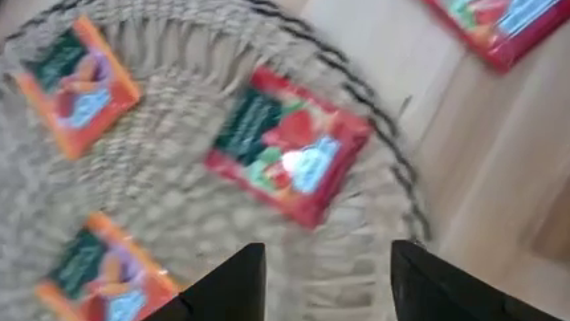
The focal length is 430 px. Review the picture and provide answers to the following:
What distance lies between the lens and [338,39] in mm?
254

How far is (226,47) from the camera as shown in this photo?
269 mm

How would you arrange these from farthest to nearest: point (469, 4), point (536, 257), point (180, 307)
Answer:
point (469, 4), point (536, 257), point (180, 307)

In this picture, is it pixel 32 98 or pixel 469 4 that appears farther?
pixel 32 98

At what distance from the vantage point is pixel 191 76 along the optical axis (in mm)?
269

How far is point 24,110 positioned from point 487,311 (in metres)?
0.319

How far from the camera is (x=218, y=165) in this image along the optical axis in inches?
9.73

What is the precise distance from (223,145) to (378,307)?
12.2 cm

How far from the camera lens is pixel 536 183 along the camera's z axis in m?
0.212

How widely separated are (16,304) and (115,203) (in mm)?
98

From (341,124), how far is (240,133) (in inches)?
2.24

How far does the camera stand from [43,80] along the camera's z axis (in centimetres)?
29.3

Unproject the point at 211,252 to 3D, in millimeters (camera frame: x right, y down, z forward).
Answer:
(-42, 53, 245)

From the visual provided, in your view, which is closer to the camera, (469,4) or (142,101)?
(469,4)

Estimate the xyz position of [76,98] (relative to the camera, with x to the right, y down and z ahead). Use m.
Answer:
(-0.135, -0.039, 0.281)

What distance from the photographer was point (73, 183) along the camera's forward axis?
278mm

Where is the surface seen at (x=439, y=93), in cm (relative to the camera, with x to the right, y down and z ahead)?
(8.3, -3.6, 23.3)

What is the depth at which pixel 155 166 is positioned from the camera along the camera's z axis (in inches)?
10.41

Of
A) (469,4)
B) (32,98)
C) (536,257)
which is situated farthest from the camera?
(32,98)

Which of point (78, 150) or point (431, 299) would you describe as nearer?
point (431, 299)

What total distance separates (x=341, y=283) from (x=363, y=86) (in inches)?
4.24

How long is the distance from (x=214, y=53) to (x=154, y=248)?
0.407 ft

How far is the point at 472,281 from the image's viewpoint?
0.079m
